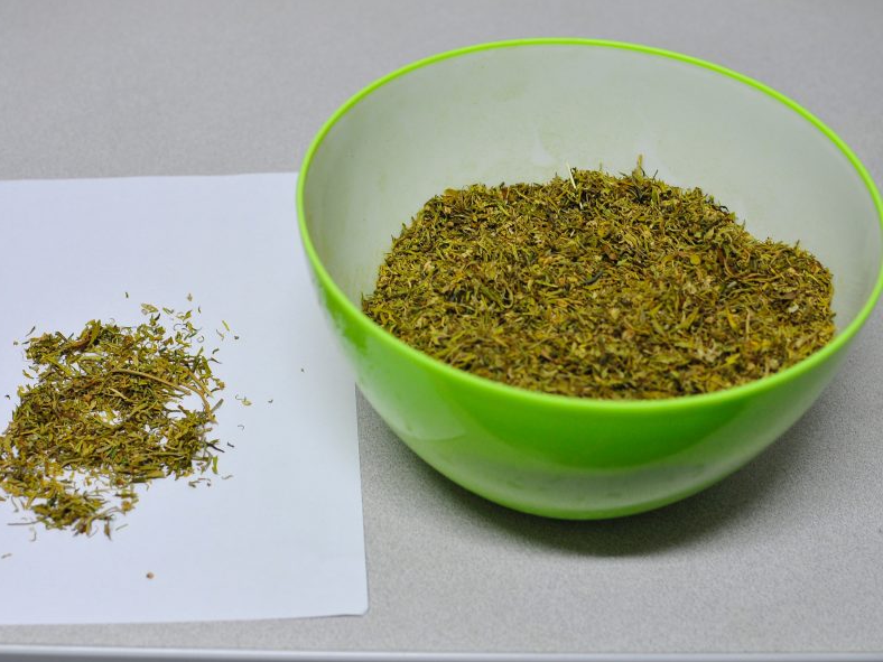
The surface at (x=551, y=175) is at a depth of 691 millimetres.
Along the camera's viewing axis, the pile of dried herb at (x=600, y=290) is 609 millimetres out.
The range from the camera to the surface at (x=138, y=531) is 607 millimetres.
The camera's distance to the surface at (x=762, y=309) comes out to 602 millimetres.
